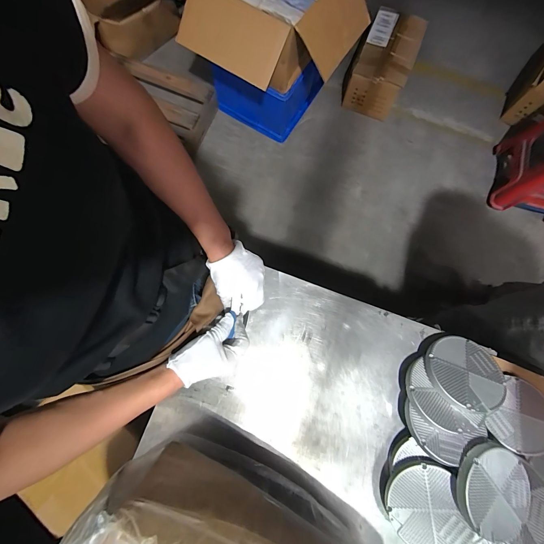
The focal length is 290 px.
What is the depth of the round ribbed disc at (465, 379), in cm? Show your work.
Endpoints: (433, 342), (498, 406)
Physical span ~ 17.3 cm
Span in pixels = sqrt((498 - 433)**2 + (406 - 342)**2) = 91 px
Depth = focal length * physical span / span in pixels = 290 * 17.3 / 91 = 55.1 cm
